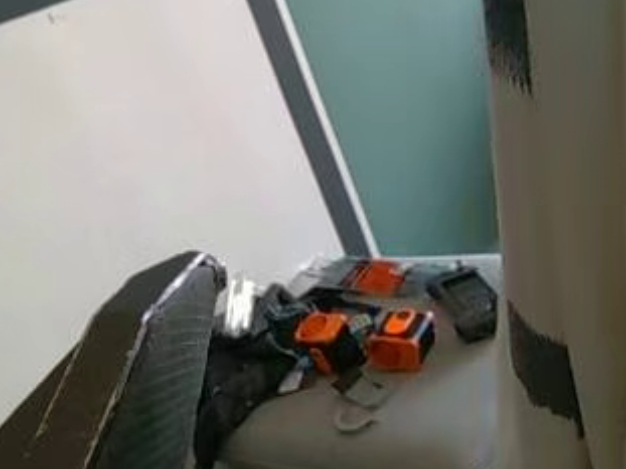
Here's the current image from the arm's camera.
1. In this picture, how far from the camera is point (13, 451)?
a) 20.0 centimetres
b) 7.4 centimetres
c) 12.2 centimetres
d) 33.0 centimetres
b
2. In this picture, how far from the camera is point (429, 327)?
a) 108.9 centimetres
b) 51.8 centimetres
a
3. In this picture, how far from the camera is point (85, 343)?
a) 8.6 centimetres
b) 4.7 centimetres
a
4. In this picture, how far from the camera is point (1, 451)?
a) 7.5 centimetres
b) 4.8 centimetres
a
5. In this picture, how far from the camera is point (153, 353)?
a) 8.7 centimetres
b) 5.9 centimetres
a
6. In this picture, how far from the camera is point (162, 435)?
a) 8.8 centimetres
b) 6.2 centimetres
a
